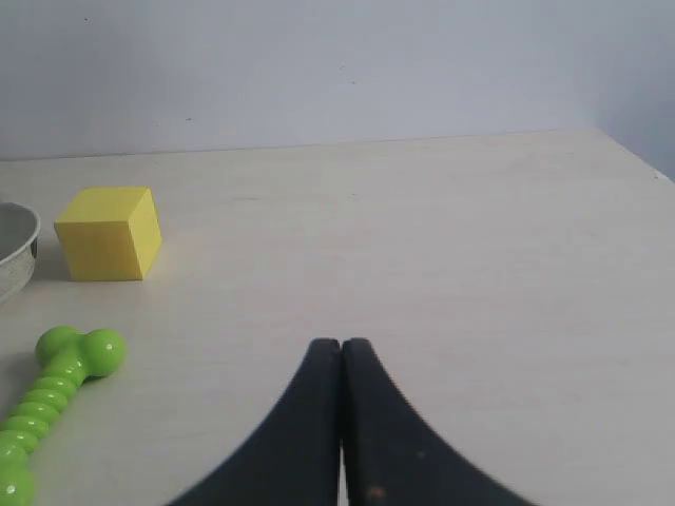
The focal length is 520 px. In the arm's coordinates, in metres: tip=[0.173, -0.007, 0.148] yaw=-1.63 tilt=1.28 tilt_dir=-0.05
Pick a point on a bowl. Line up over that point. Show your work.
Bowl: at (19, 221)
Spot straight below the gripper: below the picture
Gap right in the picture ≈ -0.264 m
Gap up in the picture ≈ 0.280 m
Picture right, in the arm's axes = (cos(yaw), sin(yaw)) = (cos(-1.63), sin(-1.63)) = (-0.059, -0.998)
Picture up, in the arm's axes = (-sin(yaw), cos(yaw)) = (0.998, -0.059)
Move = gap right * picture right + gap up * picture up = -0.264 * (-0.059, -0.998) + 0.280 * (0.998, -0.059) = (0.295, 0.247) m
Target = tip + move = (0.173, -0.007) + (0.295, 0.247) = (0.468, 0.240) m
Distance to move = sqrt(0.295^2 + 0.247^2) = 0.385 m
Lined up before the move (within 0.02 m)? 0.385 >= 0.02, so no
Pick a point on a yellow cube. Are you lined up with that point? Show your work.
Yellow cube: at (109, 234)
Spot straight below the gripper: below the picture
Gap right in the picture ≈ -0.179 m
Gap up in the picture ≈ 0.254 m
Picture right, in the arm's axes = (cos(yaw), sin(yaw)) = (cos(-1.63), sin(-1.63)) = (-0.059, -0.998)
Picture up, in the arm's axes = (-sin(yaw), cos(yaw)) = (0.998, -0.059)
Move = gap right * picture right + gap up * picture up = -0.179 * (-0.059, -0.998) + 0.254 * (0.998, -0.059) = (0.264, 0.164) m
Target = tip + move = (0.173, -0.007) + (0.264, 0.164) = (0.437, 0.157) m
Distance to move = sqrt(0.264^2 + 0.164^2) = 0.311 m
Lined up (within 0.02 m)? 0.311 >= 0.02, so no
